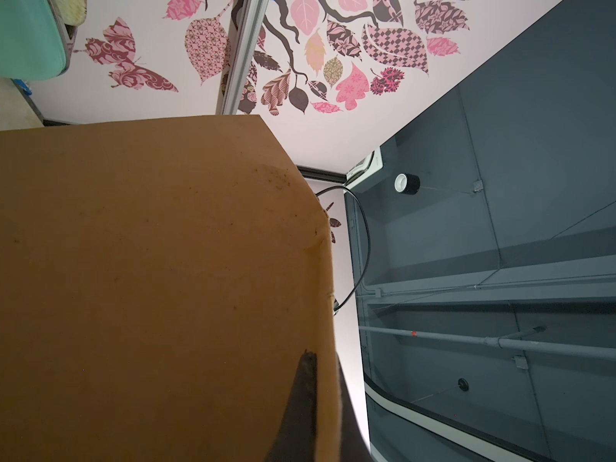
1. How far does the point at (x=446, y=397) lie from the point of view of this shot?
The camera is 2.78 m from the point at (x=446, y=397).
2. I need to know: is the point at (x=547, y=139) nearer the camera than the point at (x=465, y=184) is?
Yes.
3. Which object, the point at (x=480, y=190) or the point at (x=588, y=195), has more distance to the camera?
The point at (x=480, y=190) is the farther one.
4. What's the 3D distance the point at (x=446, y=397) to the point at (x=547, y=139)?
Somewhere around 2.52 m.
